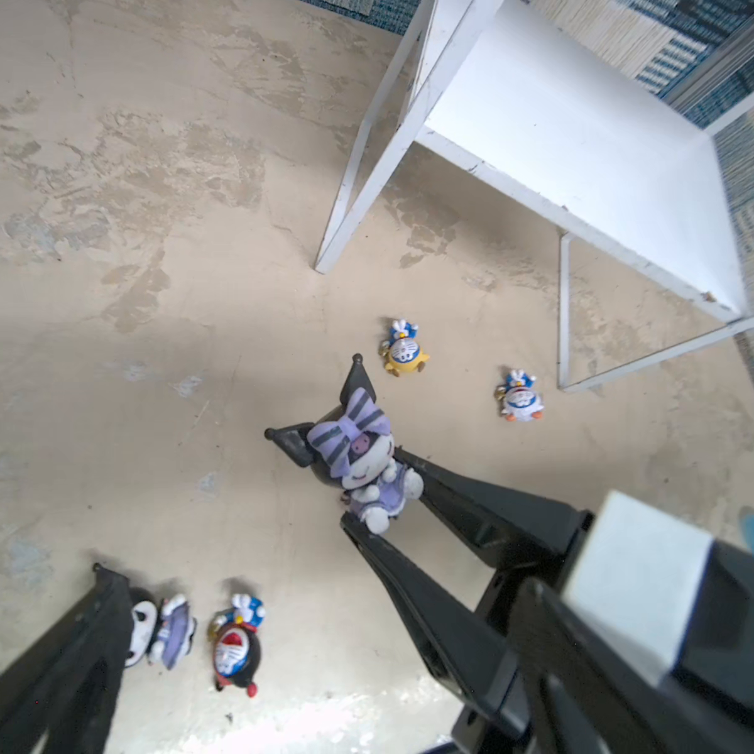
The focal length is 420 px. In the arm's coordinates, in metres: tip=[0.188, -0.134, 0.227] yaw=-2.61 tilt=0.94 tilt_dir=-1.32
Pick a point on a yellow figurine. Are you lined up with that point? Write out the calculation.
Yellow figurine: pixel (403, 354)
Where the gripper would land if lowered straight down: (211, 582)
Error right in the picture ≈ 0.140 m
Error up in the picture ≈ 0.163 m
Picture right, in the arm's axes = (cos(yaw), sin(yaw)) = (cos(-2.61), sin(-2.61)) = (-0.862, -0.507)
Picture up, in the arm's axes = (-sin(yaw), cos(yaw)) = (0.507, -0.862)
Move = error right × picture right + error up × picture up = 0.140 × (-0.862, -0.507) + 0.163 × (0.507, -0.862) = (-0.038, -0.211) m
New position = tip + move = (0.188, -0.134) + (-0.038, -0.211) = (0.150, -0.345) m
Length of the move = √((-0.038)² + (-0.211)²) = 0.214 m
Lined up (within 0.02 m)? 0.214 ≥ 0.02, so no
